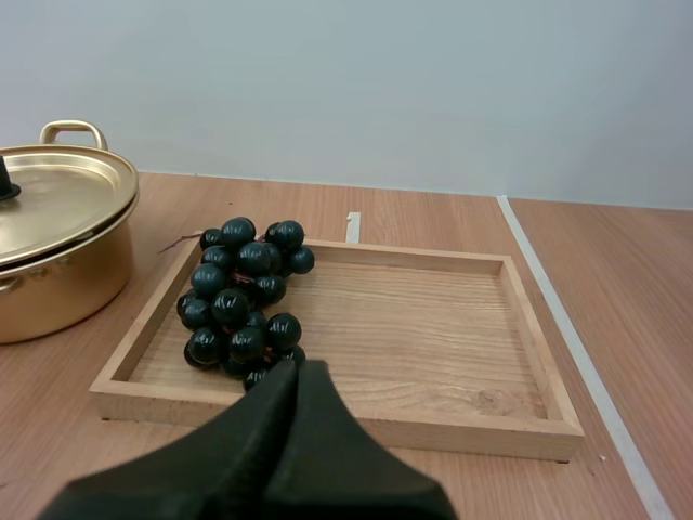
Say the depth of the shallow wooden tray at [433, 336]. Tell me briefly.
287 mm.

How far back from the lens is point [501, 34]? Tell me briefly.
Around 383 mm.

Is point [397, 335] more distant from the camera than 200 mm? Reply YES or NO.
YES

